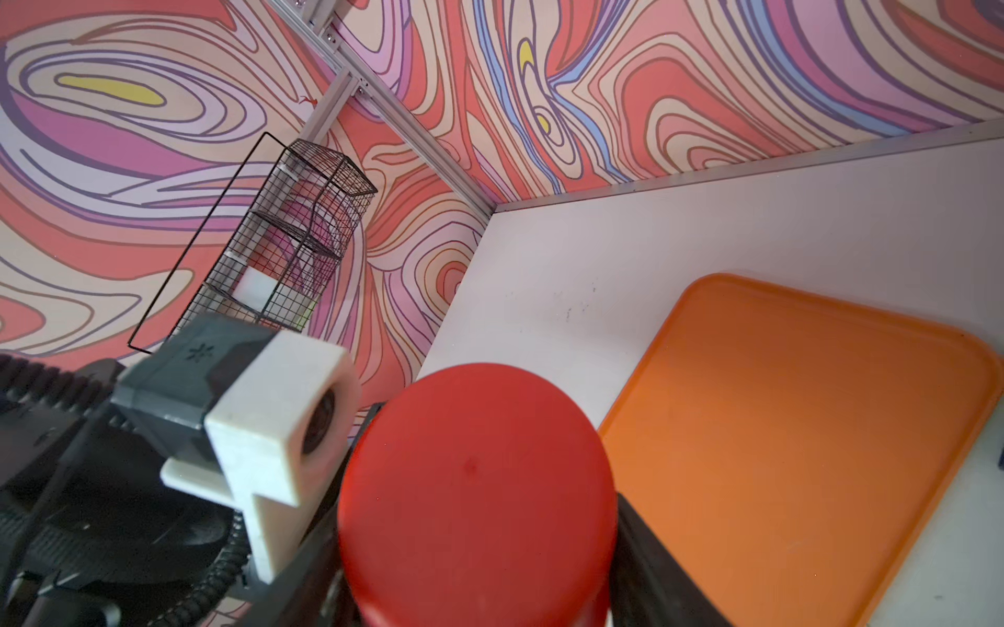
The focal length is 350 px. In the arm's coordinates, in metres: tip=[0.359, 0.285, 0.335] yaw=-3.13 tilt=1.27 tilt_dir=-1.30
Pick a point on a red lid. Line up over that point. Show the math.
Red lid: at (478, 488)
Going straight down, the gripper lands at: (487, 513)
Offset right in the image ~ 0.017 m, ignoring height (the point only appears left of the landing spot because of the viewpoint)
Offset up in the image ~ -0.002 m
Image right, in the arm's axes = (cos(yaw), sin(yaw)) = (cos(-3.13), sin(-3.13)) = (-1.000, -0.012)
Image up, in the arm's axes = (-sin(yaw), cos(yaw)) = (0.012, -1.000)
Move = offset right * image right + offset up * image up = 0.017 * (-1.000, -0.012) + (-0.002) * (0.012, -1.000) = (-0.017, 0.002) m
Goal = tip + move = (0.359, 0.285) + (-0.017, 0.002) = (0.342, 0.287) m
Length of the move = sqrt((-0.017)**2 + 0.002**2) = 0.017 m
Lined up already (within 0.02 m)? 0.017 < 0.02, so yes
